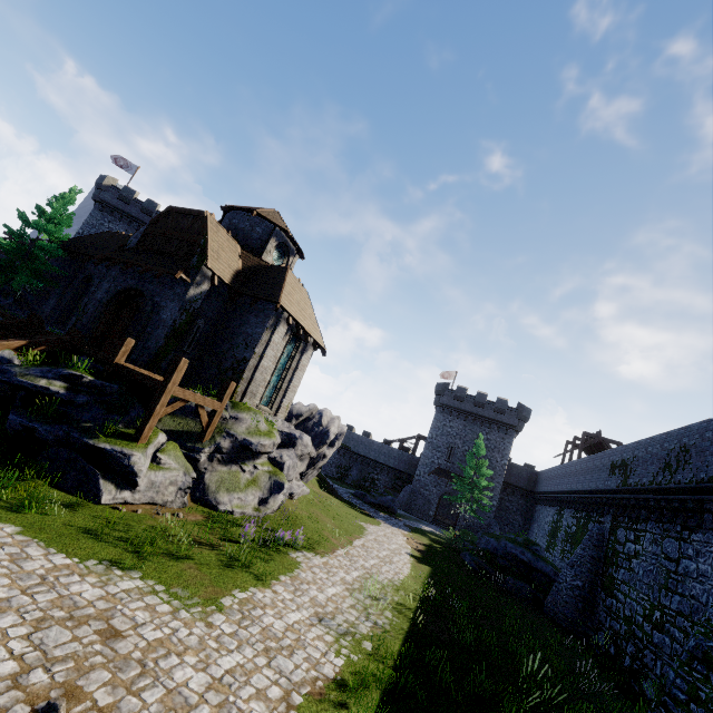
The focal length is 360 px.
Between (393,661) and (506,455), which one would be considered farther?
(506,455)

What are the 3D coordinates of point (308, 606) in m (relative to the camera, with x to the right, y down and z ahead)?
(-1.33, 6.86, 9.78)

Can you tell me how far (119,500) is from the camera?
36.9ft

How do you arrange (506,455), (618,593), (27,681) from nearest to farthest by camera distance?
(27,681) < (618,593) < (506,455)

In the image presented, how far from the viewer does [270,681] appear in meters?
6.36

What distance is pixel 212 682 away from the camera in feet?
19.1

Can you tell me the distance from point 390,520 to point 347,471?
69.8ft

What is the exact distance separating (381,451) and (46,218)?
42534mm

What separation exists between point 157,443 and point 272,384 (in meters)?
8.83

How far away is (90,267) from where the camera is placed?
25516 mm

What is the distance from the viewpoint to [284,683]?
21.2ft

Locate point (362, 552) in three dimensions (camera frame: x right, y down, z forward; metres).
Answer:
(0.30, 9.52, 17.36)

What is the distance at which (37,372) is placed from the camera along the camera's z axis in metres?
11.7

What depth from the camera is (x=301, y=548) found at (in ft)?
46.2

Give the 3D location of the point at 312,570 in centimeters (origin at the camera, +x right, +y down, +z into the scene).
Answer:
(-152, 741, 1231)

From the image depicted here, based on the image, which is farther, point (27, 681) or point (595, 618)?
point (595, 618)

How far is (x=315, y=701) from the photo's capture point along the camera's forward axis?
633 centimetres

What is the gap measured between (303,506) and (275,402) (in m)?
6.33

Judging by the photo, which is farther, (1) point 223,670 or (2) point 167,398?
(2) point 167,398

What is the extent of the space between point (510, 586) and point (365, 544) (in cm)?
1050

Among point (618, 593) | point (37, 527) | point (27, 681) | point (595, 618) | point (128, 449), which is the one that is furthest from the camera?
point (595, 618)

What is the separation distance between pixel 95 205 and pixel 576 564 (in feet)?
184

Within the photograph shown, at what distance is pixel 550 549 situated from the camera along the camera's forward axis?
99.8 ft
